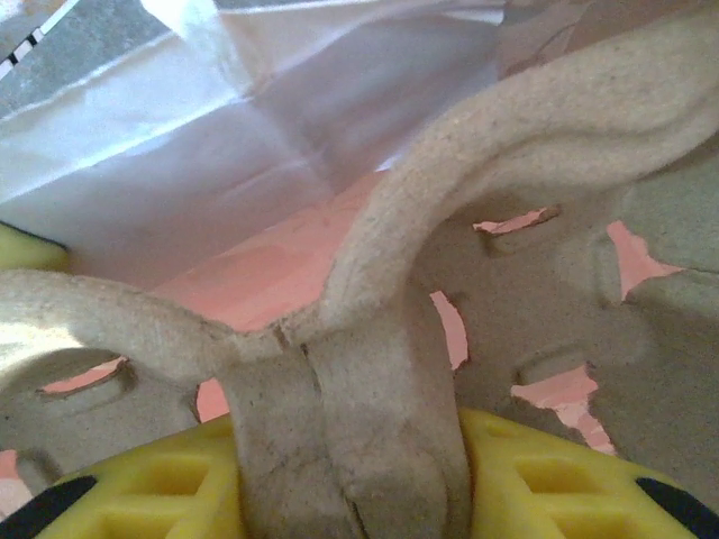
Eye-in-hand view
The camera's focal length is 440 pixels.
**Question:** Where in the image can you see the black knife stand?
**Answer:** I can't see the black knife stand here.

**Question:** Point to a brown pulp cup carrier, then give the depth in inches.
**Answer:** (506,135), 2.3 in

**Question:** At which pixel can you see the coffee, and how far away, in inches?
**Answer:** No coffee in view, so I can't say.

